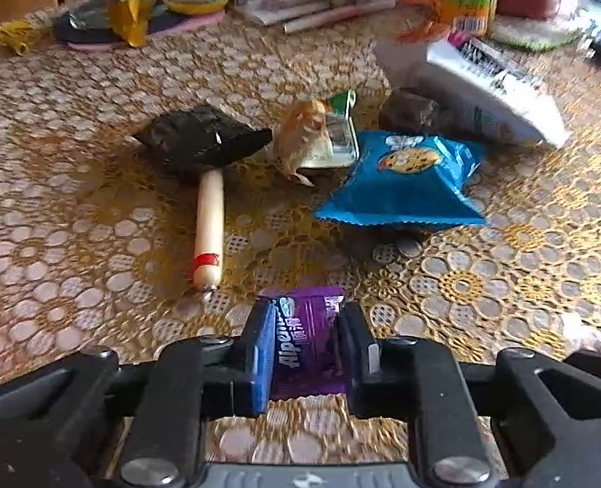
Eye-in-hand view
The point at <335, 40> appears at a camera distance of 40 cm.
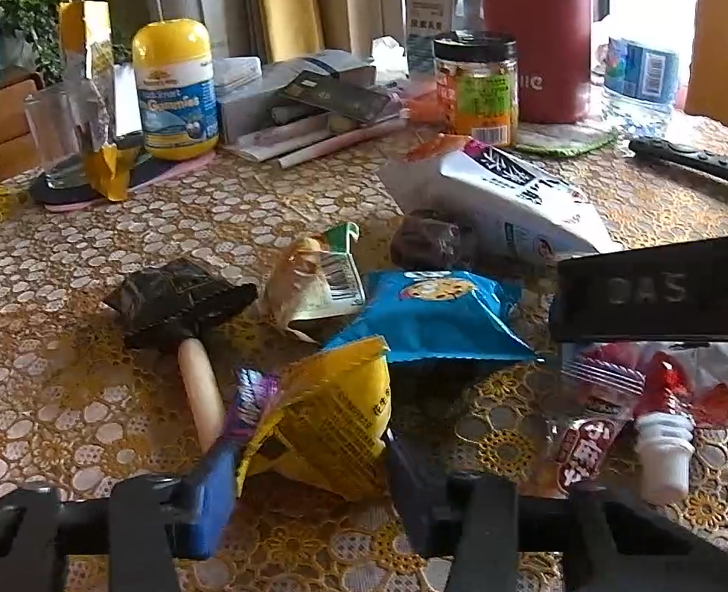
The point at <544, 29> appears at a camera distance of 41 cm.
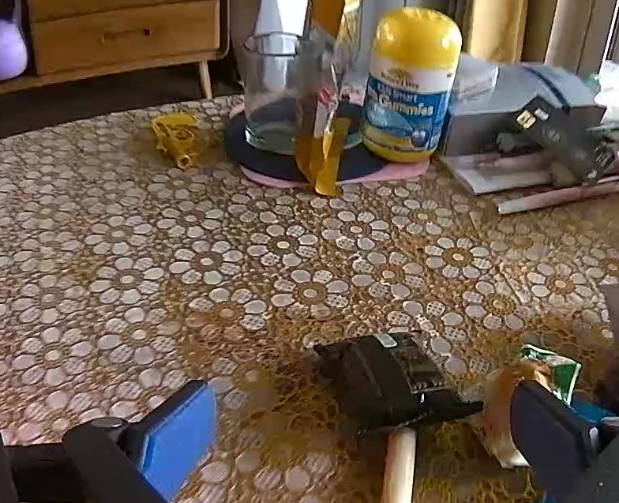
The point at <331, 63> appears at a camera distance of 36 cm.
